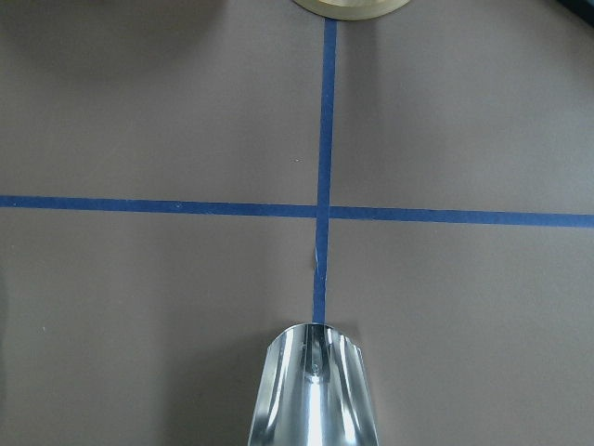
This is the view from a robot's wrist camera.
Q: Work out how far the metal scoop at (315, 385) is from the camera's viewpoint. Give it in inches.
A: Roughly 12.8 inches
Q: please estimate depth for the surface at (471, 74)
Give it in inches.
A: Roughly 13.6 inches
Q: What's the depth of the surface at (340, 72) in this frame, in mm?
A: Roughly 350 millimetres
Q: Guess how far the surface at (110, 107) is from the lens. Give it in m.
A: Roughly 0.358 metres
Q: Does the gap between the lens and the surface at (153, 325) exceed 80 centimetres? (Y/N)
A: N
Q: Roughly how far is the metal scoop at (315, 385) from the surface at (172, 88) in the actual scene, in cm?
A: Roughly 26.4 centimetres
